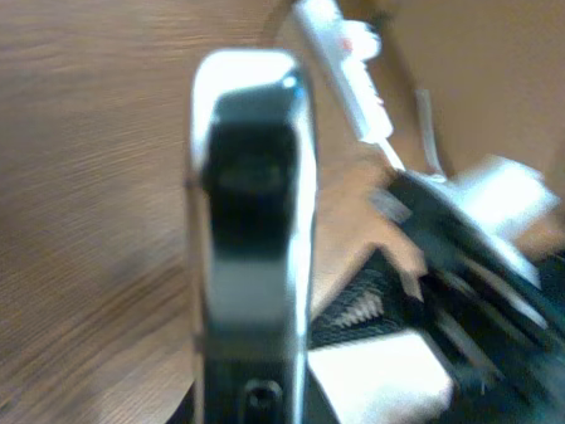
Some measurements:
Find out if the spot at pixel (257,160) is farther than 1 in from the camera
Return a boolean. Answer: True
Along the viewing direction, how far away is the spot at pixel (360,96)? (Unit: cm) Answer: 54.0
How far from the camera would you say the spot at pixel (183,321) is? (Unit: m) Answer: 0.245
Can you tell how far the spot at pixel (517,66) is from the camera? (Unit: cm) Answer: 74.5
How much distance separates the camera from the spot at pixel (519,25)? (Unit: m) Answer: 0.722
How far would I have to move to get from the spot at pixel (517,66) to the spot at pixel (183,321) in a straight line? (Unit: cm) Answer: 76.6
